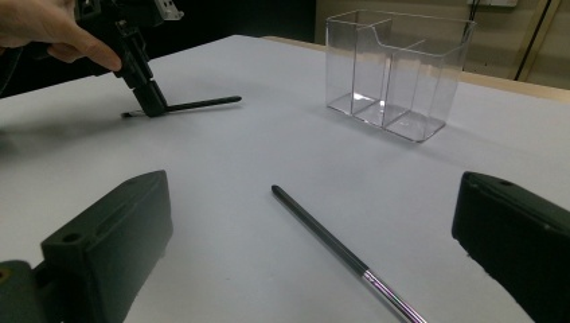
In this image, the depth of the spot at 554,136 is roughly 11 inches.
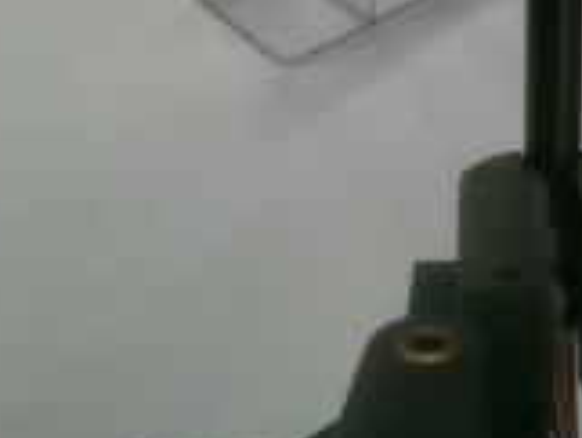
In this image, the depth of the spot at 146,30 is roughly 12 inches.
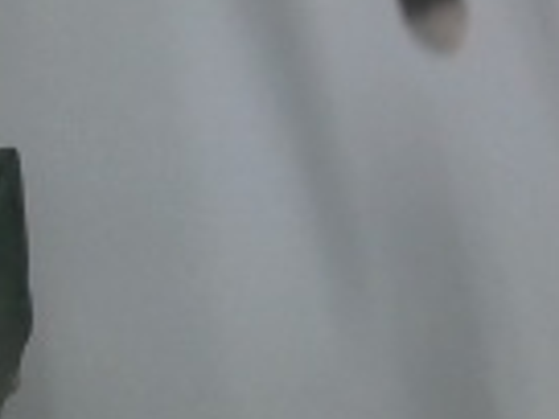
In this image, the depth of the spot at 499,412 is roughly 6 inches.
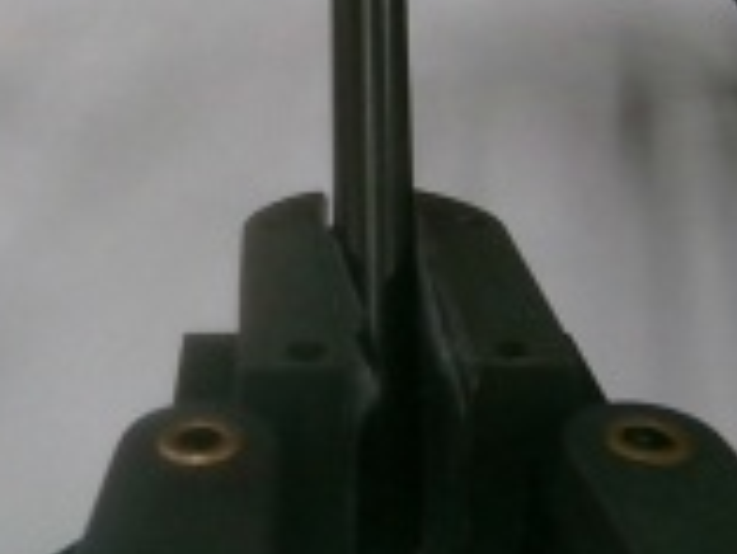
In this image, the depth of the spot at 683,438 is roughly 3 inches.
